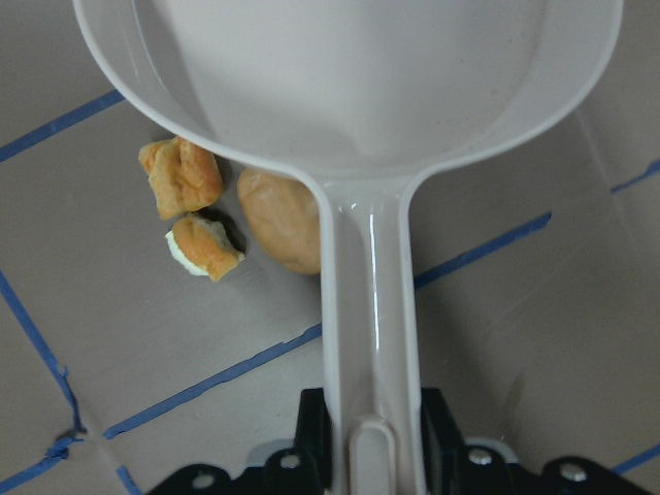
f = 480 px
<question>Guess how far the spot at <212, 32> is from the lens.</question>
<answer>22.0 cm.</answer>
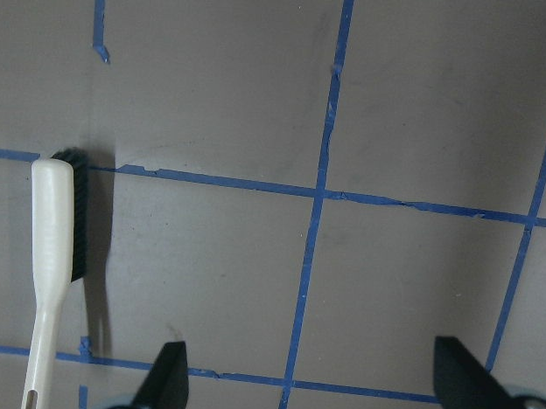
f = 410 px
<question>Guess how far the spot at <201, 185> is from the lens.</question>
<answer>44.9 cm.</answer>
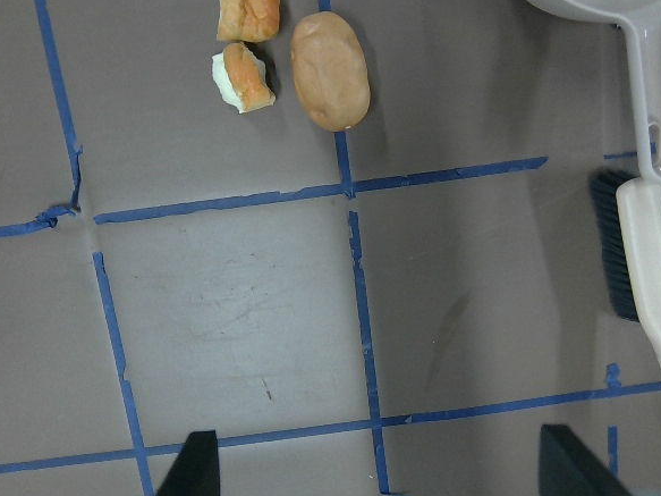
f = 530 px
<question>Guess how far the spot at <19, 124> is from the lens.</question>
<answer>46.4 cm.</answer>
